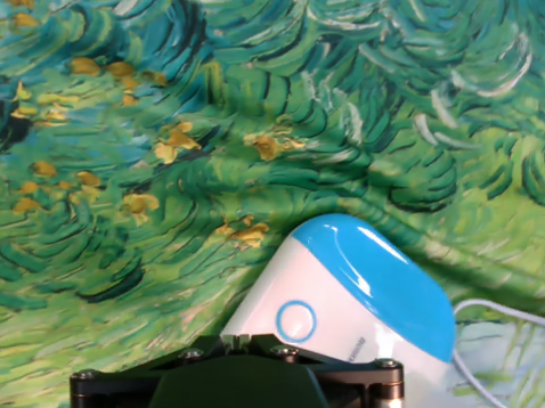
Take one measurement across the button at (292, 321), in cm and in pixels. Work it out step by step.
Actual size ≈ 2.5 cm
Edge pixels: (276, 321), (315, 321)
Size in pixels = 315 − 276 = 39 px
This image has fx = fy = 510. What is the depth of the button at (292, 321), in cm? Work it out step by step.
Distance = focal length × actual size ÷ size in pixels = 510 × 2.5 ÷ 39 = 32.7 cm
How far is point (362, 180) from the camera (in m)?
0.369
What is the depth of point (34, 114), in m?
0.299
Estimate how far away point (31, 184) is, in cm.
29.4
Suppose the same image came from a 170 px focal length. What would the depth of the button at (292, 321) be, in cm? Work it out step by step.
Distance = focal length × actual size ÷ size in pixels = 170 × 2.5 ÷ 39 = 10.9 cm
